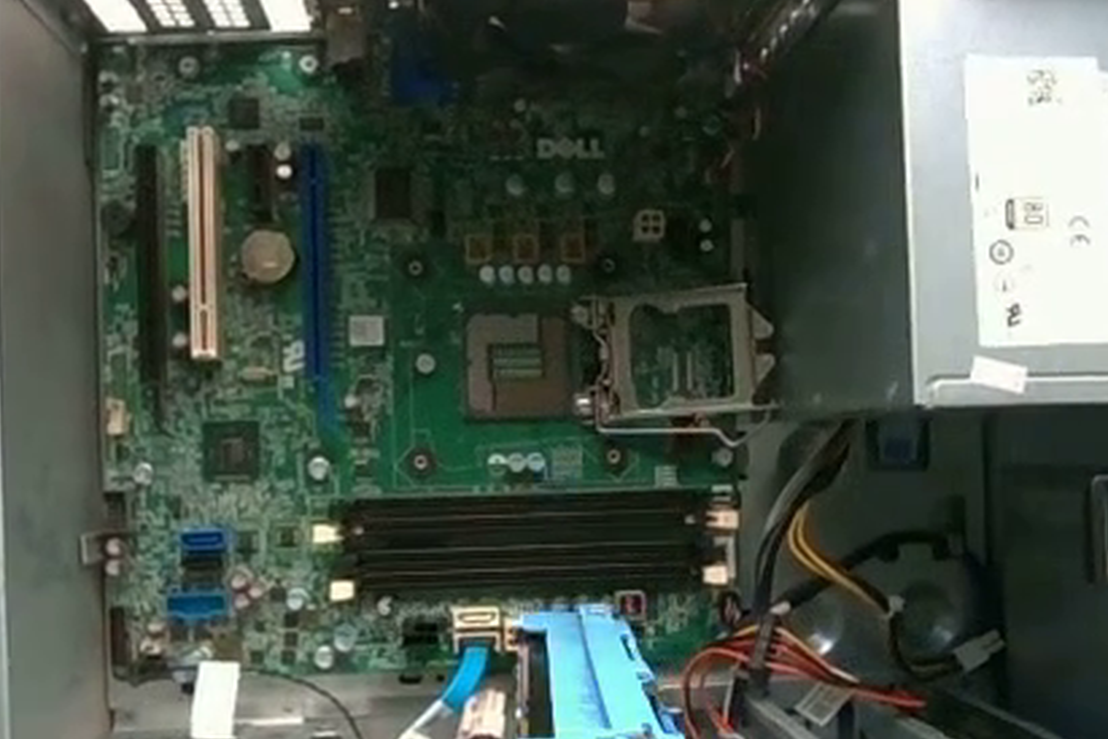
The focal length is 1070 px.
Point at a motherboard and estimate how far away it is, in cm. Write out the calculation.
Location: (429, 338)
Edge pixels: (103, 357), (753, 357)
Span in the image = 753 - 103 = 650 px
Real span ~ 24.3 cm
Depth = focal length * real span / span in the image = 1070 * 24.3 / 650 = 40.0 cm
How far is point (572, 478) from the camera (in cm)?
41.5
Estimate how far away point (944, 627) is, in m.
0.429
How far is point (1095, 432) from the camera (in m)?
0.359
